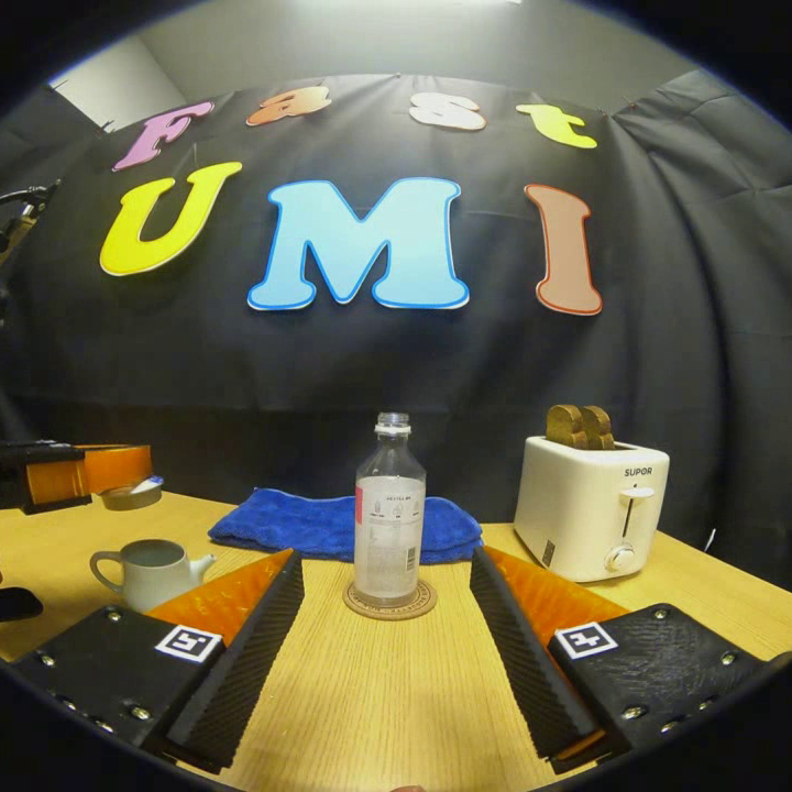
Please check if the bottle at <389, 482>'s width goes beyond 3 cm. Yes or no?

yes

How far is the white toaster at <590, 491> from the round coaster at <424, 601>? Report lengths in centimeters.

Estimated: 19.8 cm.

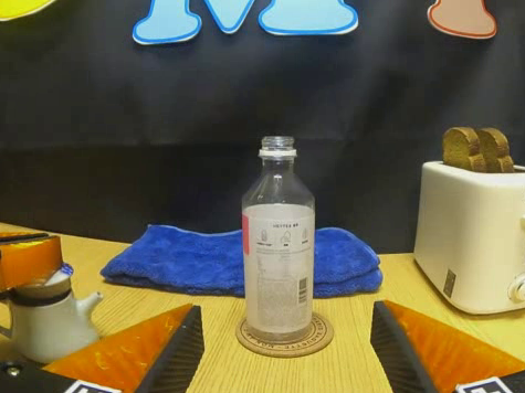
How far is the white toaster at <491, 223> from the blue towel at <181, 262>? Report lengths in centimeters.

Estimated: 35.4 cm.

